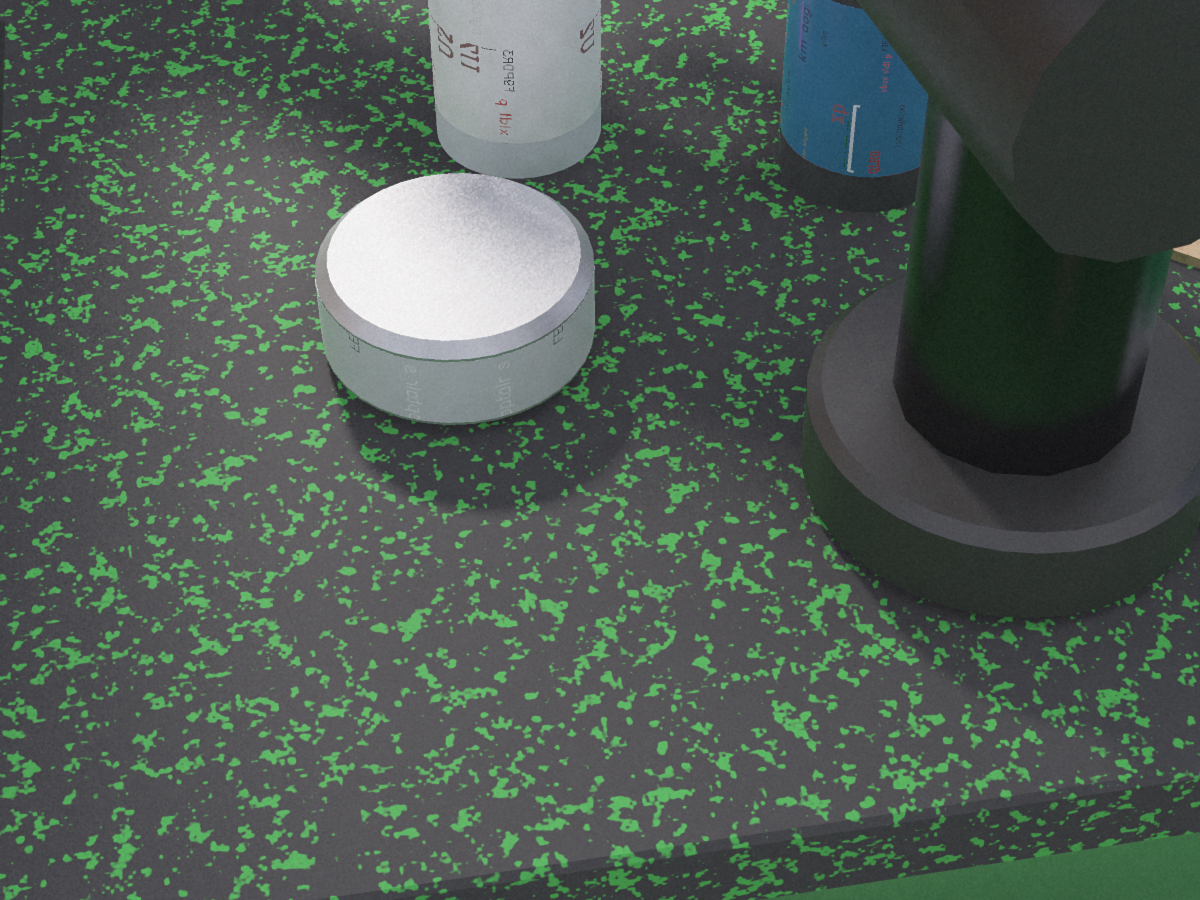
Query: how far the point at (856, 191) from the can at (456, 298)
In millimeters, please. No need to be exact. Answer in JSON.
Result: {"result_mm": 153}
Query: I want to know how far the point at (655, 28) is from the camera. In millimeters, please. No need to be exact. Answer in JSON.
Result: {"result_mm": 829}
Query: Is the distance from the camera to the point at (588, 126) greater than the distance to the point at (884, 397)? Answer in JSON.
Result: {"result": true}
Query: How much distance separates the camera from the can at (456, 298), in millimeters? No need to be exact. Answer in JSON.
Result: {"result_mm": 675}
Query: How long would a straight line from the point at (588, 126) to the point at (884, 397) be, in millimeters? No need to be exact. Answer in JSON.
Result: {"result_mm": 178}
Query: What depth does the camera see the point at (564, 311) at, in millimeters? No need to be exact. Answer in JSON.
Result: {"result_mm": 675}
